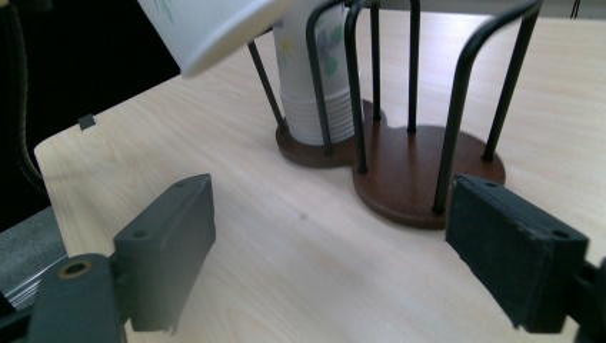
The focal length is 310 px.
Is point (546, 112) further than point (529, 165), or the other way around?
point (546, 112)

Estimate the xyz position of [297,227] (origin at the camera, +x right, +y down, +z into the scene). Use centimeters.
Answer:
(-0.3, 4.1, 22.5)

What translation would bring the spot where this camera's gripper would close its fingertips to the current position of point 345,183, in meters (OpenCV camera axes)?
(0.026, 0.004, 0.138)

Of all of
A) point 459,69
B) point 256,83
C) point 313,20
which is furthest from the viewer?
point 256,83

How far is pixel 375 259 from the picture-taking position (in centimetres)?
19.4

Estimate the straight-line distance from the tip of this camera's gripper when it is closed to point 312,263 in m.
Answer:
0.103

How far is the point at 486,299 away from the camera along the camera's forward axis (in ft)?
0.536

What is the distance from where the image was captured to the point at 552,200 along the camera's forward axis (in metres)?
0.202

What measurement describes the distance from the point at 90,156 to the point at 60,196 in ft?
0.223

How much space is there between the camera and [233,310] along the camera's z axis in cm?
18.6

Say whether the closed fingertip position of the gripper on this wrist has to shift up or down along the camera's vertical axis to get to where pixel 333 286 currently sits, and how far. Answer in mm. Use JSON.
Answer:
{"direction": "down", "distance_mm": 63}

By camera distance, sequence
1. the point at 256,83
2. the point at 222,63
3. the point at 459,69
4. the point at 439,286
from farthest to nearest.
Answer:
the point at 222,63 → the point at 256,83 → the point at 439,286 → the point at 459,69

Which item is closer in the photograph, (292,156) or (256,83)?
(292,156)

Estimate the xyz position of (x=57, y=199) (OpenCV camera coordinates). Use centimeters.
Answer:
(-24.8, 2.9, 31.2)

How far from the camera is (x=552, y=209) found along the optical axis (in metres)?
0.197

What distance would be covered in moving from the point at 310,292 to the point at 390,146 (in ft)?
0.445

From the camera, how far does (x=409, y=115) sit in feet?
0.845

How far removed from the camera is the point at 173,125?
1.270 feet

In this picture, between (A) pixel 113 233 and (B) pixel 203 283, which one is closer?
(B) pixel 203 283

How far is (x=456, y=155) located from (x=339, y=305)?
5.62 inches

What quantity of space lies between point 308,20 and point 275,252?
154mm

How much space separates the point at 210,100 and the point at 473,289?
368 mm

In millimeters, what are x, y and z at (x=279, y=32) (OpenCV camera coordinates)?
(-17, -103, 229)

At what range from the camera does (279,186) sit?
26.3 cm

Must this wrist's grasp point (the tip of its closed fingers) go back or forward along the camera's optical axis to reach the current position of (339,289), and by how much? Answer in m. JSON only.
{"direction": "forward", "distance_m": 0.071}

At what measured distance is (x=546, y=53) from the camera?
1.127 ft

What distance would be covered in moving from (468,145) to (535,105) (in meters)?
0.101
